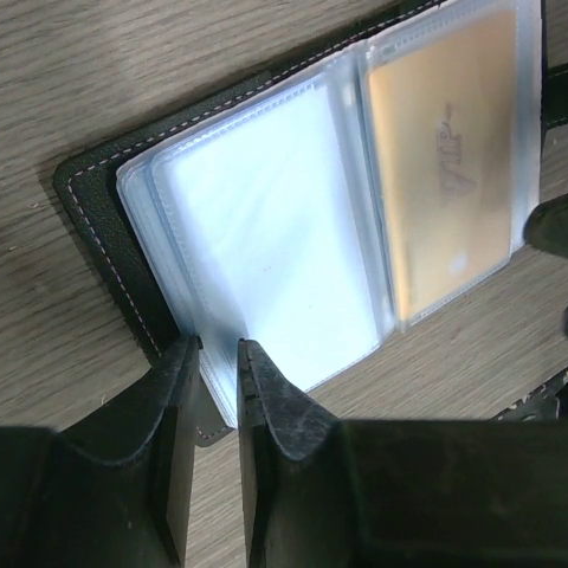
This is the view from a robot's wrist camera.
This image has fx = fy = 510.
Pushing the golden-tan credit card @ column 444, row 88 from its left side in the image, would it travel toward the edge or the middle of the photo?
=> the edge
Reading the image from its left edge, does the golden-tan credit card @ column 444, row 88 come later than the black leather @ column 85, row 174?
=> yes
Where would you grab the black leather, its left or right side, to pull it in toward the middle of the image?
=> right
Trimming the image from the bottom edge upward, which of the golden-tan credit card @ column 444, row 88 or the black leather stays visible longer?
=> the golden-tan credit card
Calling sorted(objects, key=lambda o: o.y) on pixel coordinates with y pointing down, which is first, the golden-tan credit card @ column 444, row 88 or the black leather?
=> the golden-tan credit card
